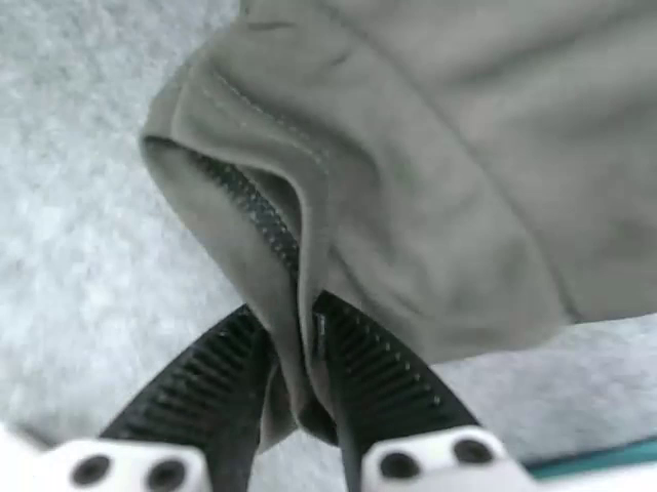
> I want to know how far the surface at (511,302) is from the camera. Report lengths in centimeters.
14.9 centimeters.
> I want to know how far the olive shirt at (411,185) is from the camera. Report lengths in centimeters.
13.6 centimeters.
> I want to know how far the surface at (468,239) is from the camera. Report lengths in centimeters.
14.1 centimeters.
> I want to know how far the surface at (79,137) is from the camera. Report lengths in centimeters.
13.6 centimeters.
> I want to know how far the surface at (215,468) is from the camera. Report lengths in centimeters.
7.7 centimeters.
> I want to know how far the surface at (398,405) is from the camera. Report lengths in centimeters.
9.1 centimeters.
